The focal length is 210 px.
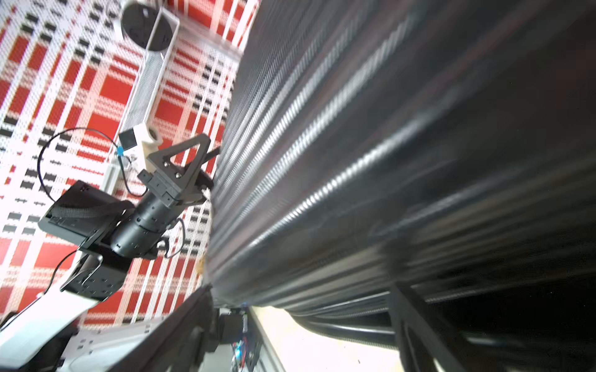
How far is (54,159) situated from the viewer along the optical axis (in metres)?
0.597

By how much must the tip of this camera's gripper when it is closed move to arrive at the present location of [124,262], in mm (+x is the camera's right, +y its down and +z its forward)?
(-270, 64, 231)

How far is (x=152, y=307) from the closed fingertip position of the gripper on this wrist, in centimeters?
92.8

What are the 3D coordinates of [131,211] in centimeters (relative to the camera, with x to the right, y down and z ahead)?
(-25.2, 3.9, 31.9)

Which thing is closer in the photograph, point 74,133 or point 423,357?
point 423,357

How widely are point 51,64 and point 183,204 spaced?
0.666 metres

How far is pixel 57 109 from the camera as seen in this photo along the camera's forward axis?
1.936 feet

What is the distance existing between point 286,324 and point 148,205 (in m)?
0.308

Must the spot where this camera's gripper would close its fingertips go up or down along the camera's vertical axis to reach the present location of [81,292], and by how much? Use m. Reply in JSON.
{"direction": "down", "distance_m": 0.103}

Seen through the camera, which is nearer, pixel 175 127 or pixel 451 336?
pixel 451 336

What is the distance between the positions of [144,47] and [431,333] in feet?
2.750

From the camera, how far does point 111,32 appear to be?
0.638 metres

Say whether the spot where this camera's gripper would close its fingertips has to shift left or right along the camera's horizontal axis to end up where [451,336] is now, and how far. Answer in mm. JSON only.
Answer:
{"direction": "right", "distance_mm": 48}

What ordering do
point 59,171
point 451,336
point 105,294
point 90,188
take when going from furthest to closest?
point 59,171 → point 105,294 → point 90,188 → point 451,336

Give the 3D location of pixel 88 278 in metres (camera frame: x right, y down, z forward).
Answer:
(-0.307, 0.129, 0.308)

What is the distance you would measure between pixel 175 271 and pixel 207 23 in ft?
2.711

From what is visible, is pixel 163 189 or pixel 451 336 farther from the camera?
pixel 163 189

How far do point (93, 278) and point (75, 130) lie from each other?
53.9 centimetres

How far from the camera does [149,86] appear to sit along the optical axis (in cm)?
67.4

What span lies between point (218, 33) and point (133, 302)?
91.9 centimetres

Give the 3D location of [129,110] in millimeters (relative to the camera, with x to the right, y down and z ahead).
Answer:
(-534, -220, 667)

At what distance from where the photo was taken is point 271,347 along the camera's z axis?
0.411 m

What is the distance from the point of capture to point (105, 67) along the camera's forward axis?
0.635 m

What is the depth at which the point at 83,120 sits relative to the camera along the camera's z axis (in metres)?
0.617

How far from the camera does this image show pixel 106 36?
63.3 cm

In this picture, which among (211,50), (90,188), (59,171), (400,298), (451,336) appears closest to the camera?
(451,336)

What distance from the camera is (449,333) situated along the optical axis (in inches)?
2.64
